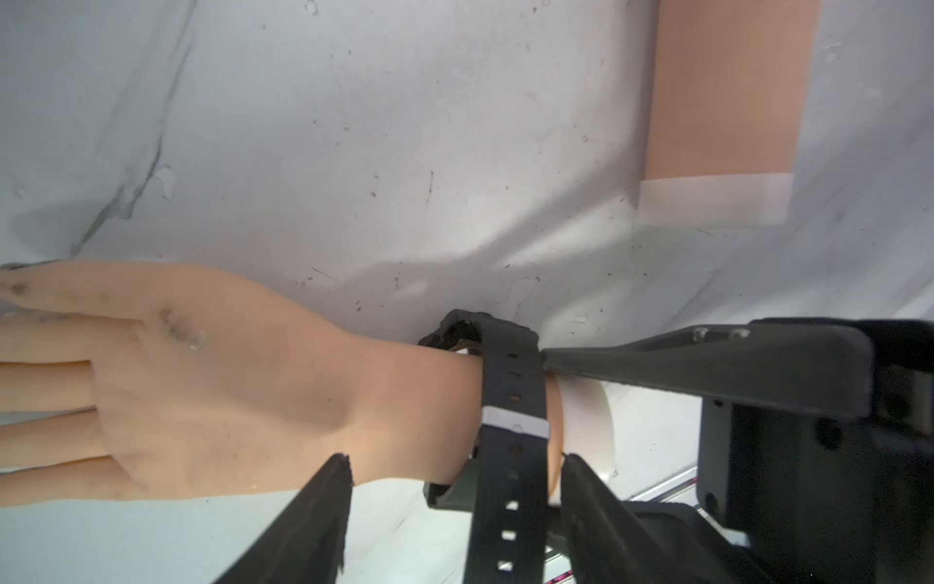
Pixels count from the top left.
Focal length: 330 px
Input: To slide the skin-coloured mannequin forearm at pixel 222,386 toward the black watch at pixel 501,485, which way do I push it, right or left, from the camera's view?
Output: right
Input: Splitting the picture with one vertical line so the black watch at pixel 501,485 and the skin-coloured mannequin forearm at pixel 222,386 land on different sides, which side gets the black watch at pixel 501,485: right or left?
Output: right
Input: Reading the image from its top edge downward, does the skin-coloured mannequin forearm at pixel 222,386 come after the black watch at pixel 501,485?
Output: no
